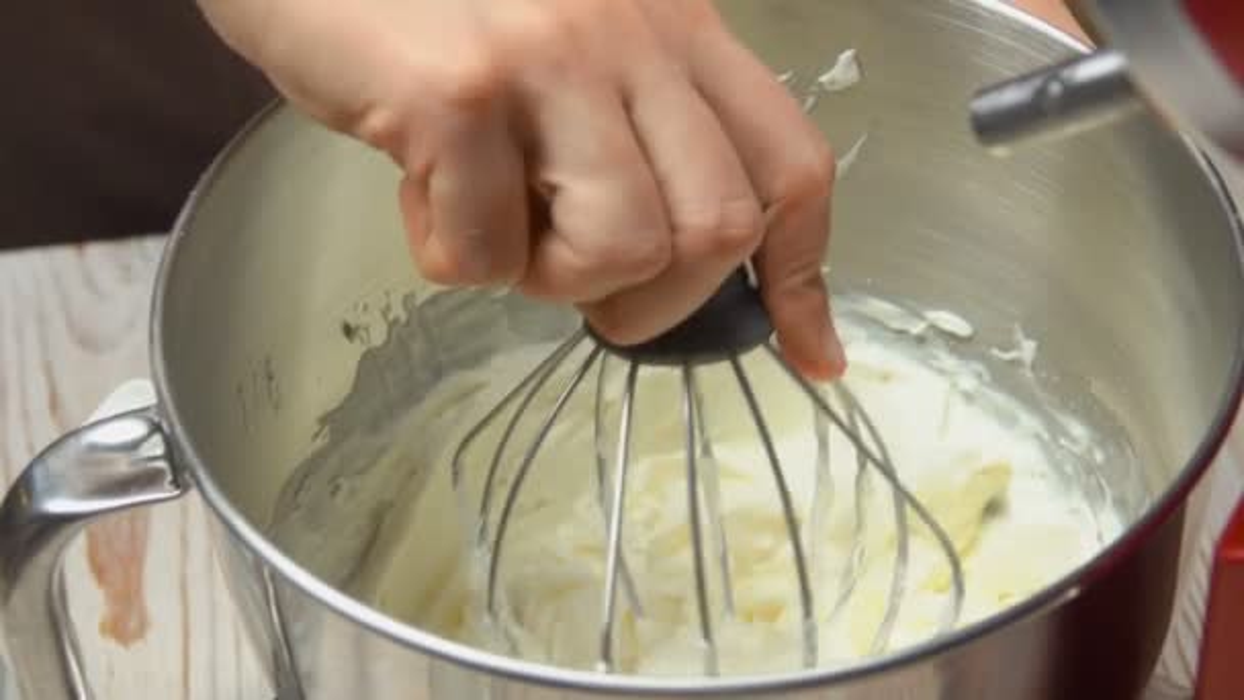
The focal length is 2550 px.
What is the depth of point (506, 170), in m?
0.462
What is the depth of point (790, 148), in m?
0.477
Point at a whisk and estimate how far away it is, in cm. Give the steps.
Location: (694, 355)
Opposite edges: (490, 412), (948, 535)
Size in the image = sqrt((948 - 490)**2 + (535 - 412)**2) = 474 px
Physical size ~ 9.6 cm
Depth = focal length * physical size / size in the image = 2550 * 9.6 / 474 = 51.6 cm
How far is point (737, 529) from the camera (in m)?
0.661
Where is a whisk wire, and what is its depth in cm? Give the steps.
Location: (696, 525)
Opposite edges: (684, 365), (708, 672)
Size in the image = sqrt((708 - 684)**2 + (672 - 365)**2) = 308 px
Physical size ~ 7.0 cm
Depth = focal length * physical size / size in the image = 2550 * 7.0 / 308 = 58.0 cm
